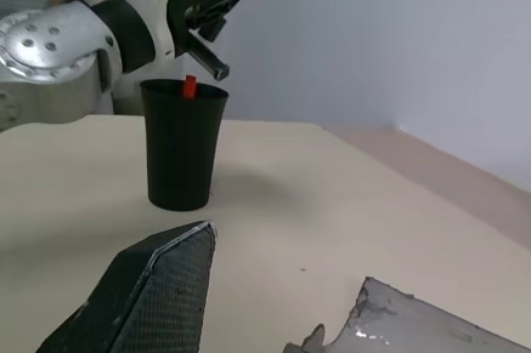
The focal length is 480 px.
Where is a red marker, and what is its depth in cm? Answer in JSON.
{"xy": [188, 89], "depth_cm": 41.5}
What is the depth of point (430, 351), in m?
0.324
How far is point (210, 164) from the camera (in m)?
0.480
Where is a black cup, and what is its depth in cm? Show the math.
Pixel: (188, 171)
Endpoints: (147, 145), (215, 145)
Span in the image = 215 - 147 = 68 px
Actual span ≈ 6.2 cm
Distance = focal length * actual span / span in the image = 480 * 6.2 / 68 = 43.8 cm
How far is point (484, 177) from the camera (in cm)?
77.9
